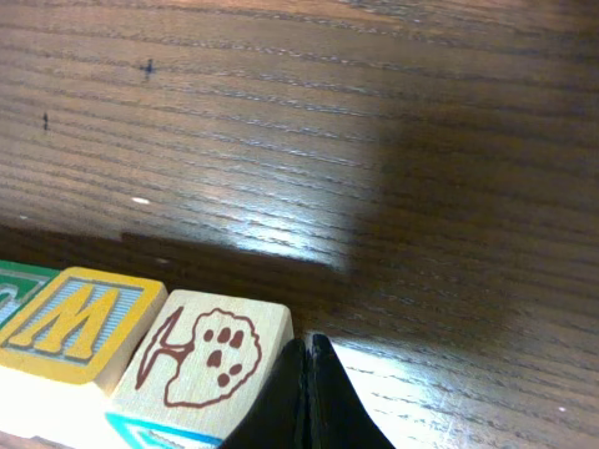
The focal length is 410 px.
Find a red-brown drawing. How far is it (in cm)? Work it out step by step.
Position in the image: (220, 351)
Opposite edges: (185, 405), (218, 308)
Size in the image = √((218 − 185)² + (405 − 308)²) = 102 px
Real size ≈ 2.2 cm
Depth = focal length × real size ÷ size in the image = 410 × 2.2 ÷ 102 = 8.8 cm
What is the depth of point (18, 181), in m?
0.123
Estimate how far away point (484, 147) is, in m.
0.086
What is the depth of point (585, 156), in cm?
8.1
